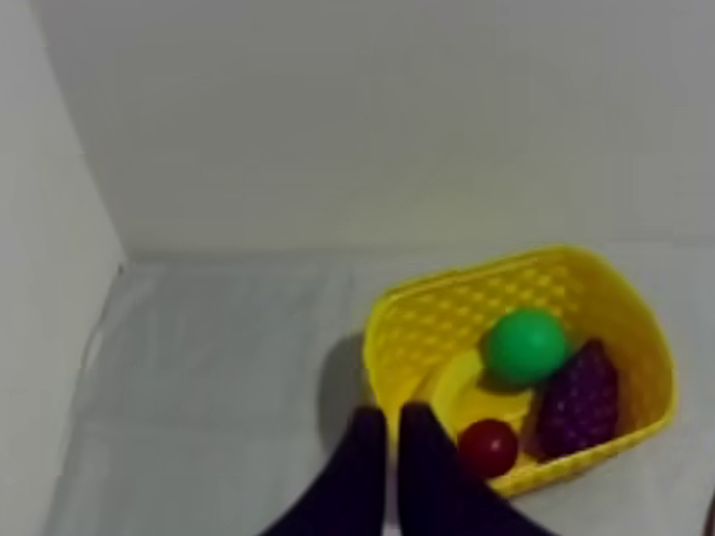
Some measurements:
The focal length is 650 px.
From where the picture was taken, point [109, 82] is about 55.0 centimetres away.
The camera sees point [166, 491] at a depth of 51.6 centimetres.
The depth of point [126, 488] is 51.9 centimetres.
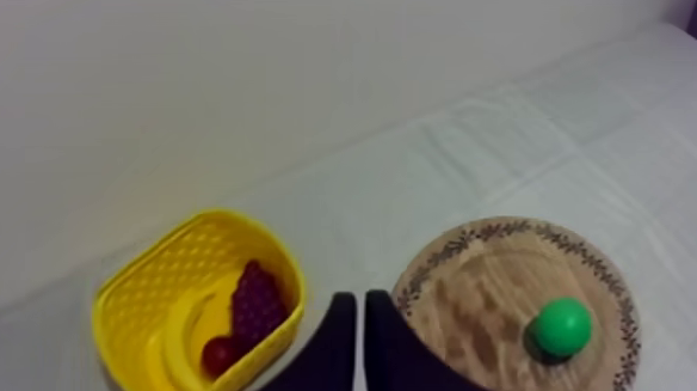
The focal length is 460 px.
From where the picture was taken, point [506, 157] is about 69.3 centimetres away.
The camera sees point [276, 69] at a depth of 58.5 centimetres.
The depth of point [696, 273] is 52.2 centimetres.
